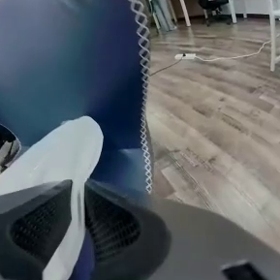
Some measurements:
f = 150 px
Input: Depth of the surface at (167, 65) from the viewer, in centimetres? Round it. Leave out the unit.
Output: 148
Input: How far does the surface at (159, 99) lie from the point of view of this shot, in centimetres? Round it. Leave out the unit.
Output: 110
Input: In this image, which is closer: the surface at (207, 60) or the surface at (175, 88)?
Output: surface at (175, 88)
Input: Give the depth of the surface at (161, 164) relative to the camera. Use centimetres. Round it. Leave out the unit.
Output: 75
